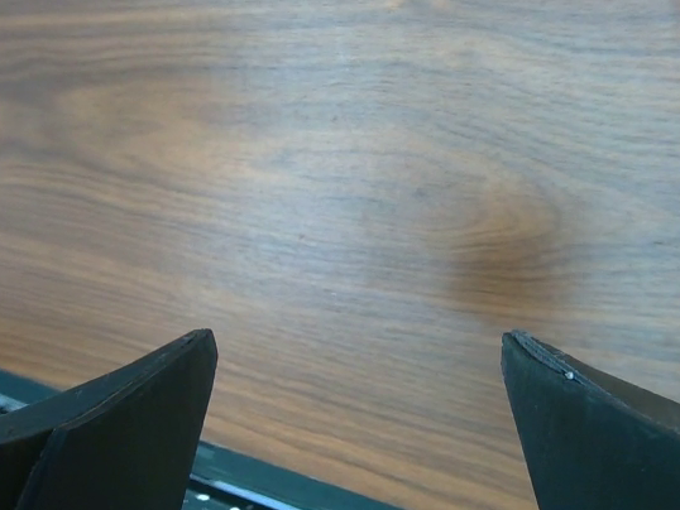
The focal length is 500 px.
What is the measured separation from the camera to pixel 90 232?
310 millimetres

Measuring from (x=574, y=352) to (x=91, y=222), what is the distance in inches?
11.06

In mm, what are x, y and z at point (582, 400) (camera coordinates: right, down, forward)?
(47, 28, 92)

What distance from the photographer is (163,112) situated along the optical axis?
0.28 meters

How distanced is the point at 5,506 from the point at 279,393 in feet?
0.73

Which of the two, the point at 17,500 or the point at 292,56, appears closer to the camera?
the point at 17,500

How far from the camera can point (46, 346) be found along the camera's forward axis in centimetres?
34.1

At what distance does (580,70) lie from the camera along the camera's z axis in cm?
20.4

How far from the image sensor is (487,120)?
0.721 feet

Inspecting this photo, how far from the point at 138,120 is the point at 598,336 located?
263 mm

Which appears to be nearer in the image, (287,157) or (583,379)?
(583,379)

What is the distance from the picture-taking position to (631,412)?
80 mm

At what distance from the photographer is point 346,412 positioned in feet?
0.88

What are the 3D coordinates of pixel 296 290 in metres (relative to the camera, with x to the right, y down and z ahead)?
(-0.023, 0.019, 0.267)

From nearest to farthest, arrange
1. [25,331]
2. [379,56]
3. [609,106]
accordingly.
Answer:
[609,106] < [379,56] < [25,331]

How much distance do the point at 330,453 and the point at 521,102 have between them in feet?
0.68

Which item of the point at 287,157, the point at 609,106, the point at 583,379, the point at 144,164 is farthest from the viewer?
the point at 144,164

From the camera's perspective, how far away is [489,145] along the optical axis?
0.22 meters

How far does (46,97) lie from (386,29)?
210 mm

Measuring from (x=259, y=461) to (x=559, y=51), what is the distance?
26.8 cm

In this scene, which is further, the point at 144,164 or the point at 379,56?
the point at 144,164

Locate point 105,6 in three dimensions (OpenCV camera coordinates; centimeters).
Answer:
(-12.7, -13.5, 28.0)

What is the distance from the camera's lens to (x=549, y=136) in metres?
0.21
